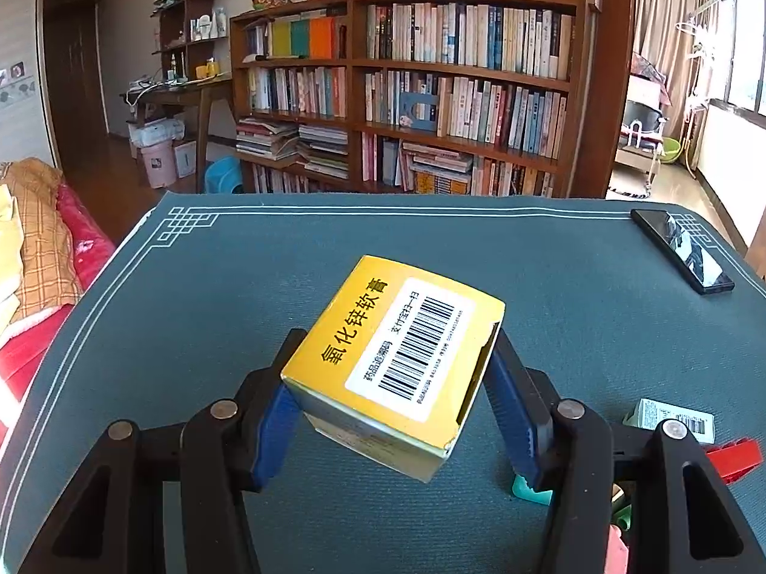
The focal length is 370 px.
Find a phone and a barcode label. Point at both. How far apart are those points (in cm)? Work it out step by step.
Phone: pixel (682, 250), depth ≈ 34.4 cm
Barcode label: pixel (412, 349), depth ≈ 8.5 cm
Offset across the image ≈ 33.8 cm
Depth offset = 34.4 − 8.5 = 25.9 cm
Straight-line distance = √(offset across the image² + depth offset²) = √(33.8² + 25.9²) = 42.6 cm
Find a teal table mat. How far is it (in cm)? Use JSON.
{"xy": [217, 298], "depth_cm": 28.1}
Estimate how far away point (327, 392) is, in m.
0.078
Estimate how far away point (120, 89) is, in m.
3.067
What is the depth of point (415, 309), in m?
0.092
